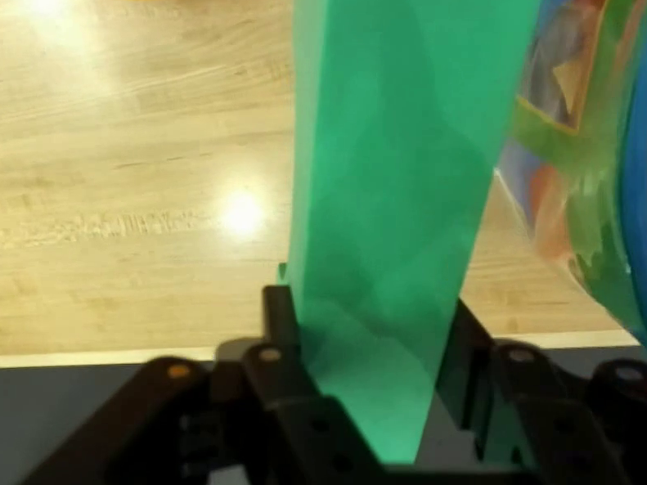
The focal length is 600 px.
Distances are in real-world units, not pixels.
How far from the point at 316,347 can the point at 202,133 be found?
335 millimetres

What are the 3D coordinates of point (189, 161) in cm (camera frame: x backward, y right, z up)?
(-45.5, -10.3, 6.2)

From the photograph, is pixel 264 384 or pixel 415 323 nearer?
pixel 264 384

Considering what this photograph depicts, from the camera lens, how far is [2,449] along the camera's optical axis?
228.1 cm

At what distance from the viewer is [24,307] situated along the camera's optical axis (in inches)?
21.63

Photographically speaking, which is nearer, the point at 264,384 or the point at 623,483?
the point at 623,483

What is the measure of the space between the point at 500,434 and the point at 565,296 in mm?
412

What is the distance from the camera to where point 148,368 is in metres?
0.11

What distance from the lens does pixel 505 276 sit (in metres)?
0.49

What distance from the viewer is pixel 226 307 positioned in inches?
21.01

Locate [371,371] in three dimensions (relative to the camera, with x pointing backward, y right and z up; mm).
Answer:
(-142, 11, -30)

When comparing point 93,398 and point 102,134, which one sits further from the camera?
point 93,398

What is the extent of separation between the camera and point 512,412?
0.355ft

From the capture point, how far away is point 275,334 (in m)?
0.14

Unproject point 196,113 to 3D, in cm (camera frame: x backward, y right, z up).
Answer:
(-43.4, -9.3, 9.5)

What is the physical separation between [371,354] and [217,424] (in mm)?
42

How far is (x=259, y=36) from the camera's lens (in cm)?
40.1

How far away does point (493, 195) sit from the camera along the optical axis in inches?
17.94

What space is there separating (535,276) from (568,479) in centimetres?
42.3

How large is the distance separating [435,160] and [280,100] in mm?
320

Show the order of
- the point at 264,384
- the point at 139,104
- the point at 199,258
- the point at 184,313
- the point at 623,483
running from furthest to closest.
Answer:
1. the point at 184,313
2. the point at 199,258
3. the point at 139,104
4. the point at 264,384
5. the point at 623,483

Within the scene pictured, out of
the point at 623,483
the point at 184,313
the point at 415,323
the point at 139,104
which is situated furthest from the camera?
the point at 184,313

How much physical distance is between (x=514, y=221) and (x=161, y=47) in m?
0.28
